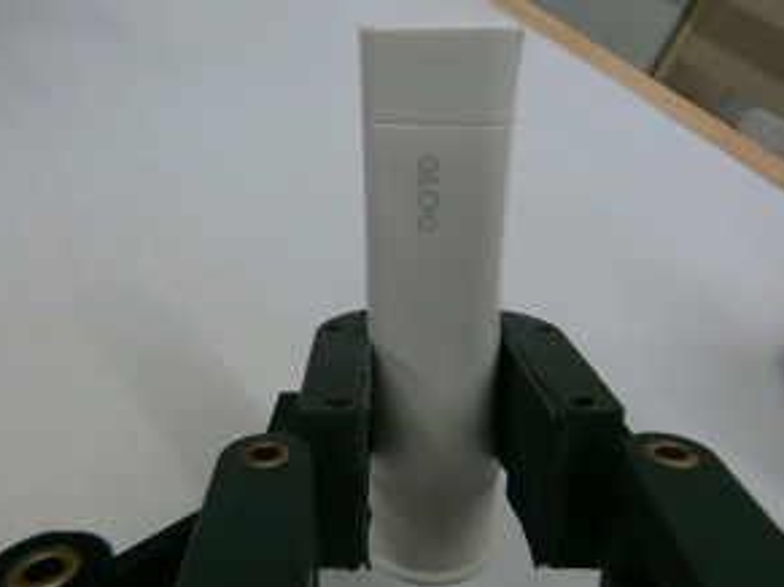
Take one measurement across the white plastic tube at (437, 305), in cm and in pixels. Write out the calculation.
True size ≈ 1.8 cm
Edges: (370, 305), (497, 305)
Apparent size = 497 - 370 = 127 px
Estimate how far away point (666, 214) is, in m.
0.277
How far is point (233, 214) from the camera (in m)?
0.212
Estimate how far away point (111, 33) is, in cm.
27.7
